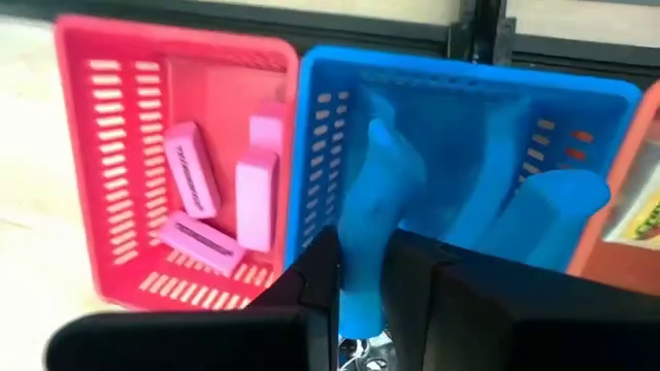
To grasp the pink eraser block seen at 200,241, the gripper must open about two centimetres.
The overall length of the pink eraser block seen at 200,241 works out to six centimetres.
